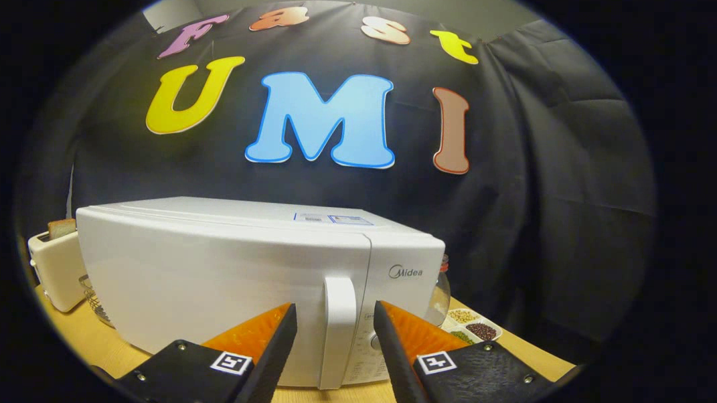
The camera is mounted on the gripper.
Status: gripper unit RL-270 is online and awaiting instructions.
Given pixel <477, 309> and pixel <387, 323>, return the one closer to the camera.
pixel <387, 323>

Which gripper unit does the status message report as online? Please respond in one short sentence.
The status message reports that gripper unit RL-270 is online.

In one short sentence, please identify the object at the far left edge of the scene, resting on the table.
It is a white toaster with a slice of bread in it.

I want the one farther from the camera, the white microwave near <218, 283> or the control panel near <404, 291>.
control panel

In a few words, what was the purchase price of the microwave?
Cannot be determined from the photo.

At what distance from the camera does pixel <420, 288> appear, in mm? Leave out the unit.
157

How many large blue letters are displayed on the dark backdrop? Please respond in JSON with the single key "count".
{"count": 1}

